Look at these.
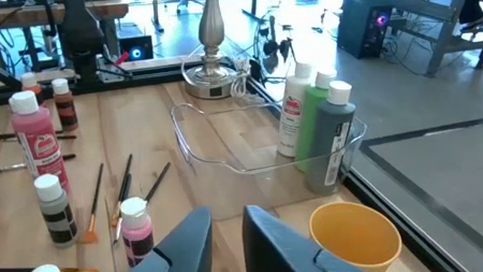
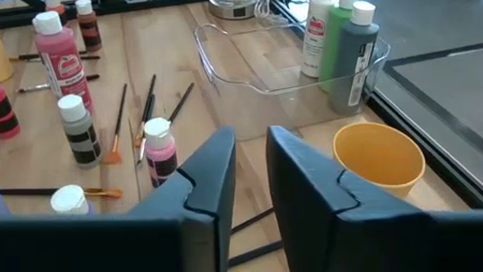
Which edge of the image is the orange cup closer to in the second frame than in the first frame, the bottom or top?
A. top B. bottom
A.
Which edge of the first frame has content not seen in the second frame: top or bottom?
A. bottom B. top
B.
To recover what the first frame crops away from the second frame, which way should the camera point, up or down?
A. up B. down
B.
